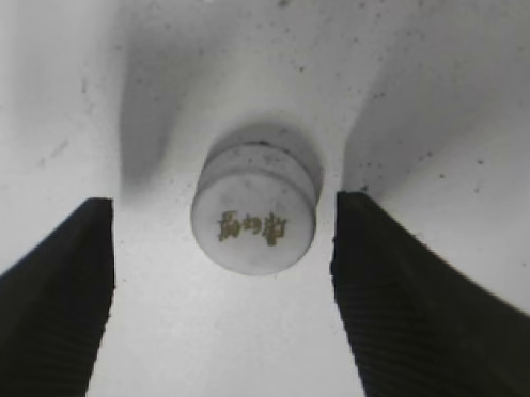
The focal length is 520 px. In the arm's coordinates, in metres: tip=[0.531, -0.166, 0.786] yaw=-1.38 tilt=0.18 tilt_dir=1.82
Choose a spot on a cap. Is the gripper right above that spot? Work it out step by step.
Cap: pixel (254, 210)
Where the gripper would land: (225, 234)
Error right in the image ≈ 0.007 m
Error up in the image ≈ 0.010 m
Image right, in the arm's axes = (cos(yaw), sin(yaw)) = (cos(-1.38), sin(-1.38)) = (0.190, -0.982)
Image up, in the arm's axes = (-sin(yaw), cos(yaw)) = (0.982, 0.190)
Move = error right × image right + error up × image up = 0.007 × (0.190, -0.982) + 0.010 × (0.982, 0.190) = (0.011, -0.005) m
Goal = tip + move = (0.531, -0.166) + (0.011, -0.005) = (0.542, -0.171) m
Length of the move = √(0.011² + (-0.005)²) = 0.012 m
Lined up (within 0.02 m)? 0.012 < 0.02, so yes
